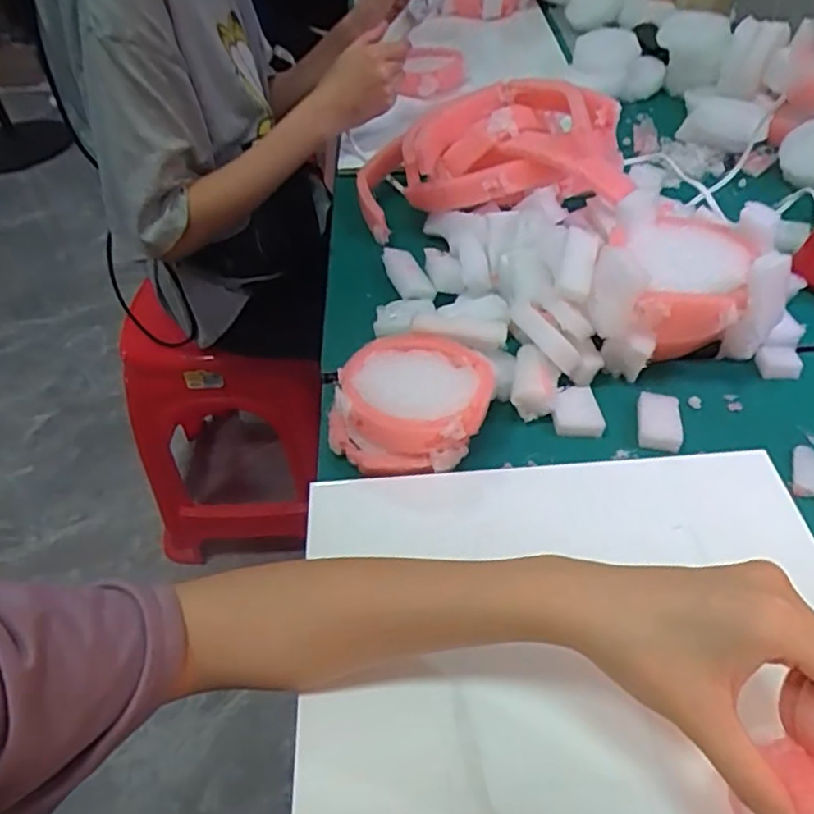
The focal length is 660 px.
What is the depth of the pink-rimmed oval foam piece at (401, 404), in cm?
44.8
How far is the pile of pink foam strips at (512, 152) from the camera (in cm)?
61.2
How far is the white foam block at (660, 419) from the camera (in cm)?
45.4
